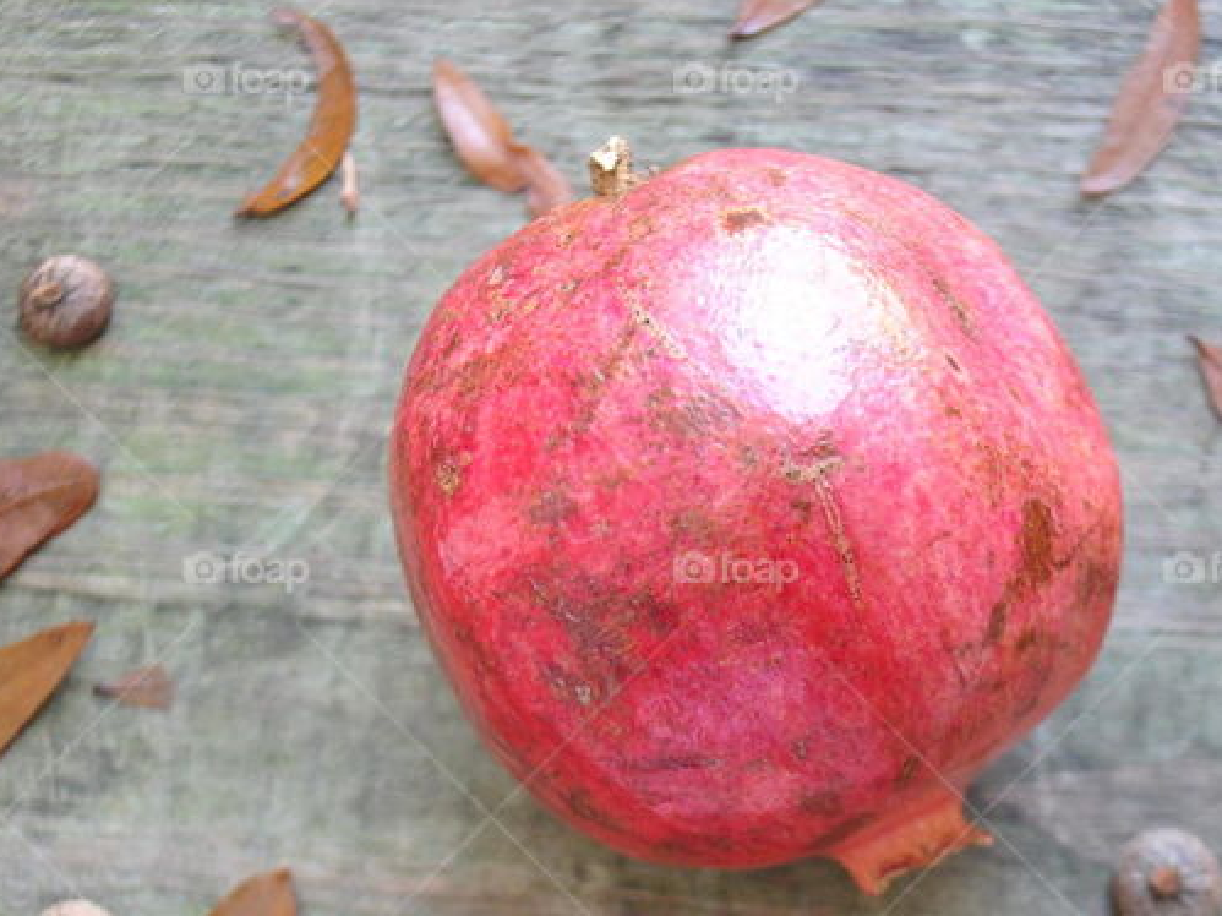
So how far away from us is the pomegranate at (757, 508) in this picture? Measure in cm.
26 cm
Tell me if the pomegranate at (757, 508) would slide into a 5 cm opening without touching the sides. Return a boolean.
False
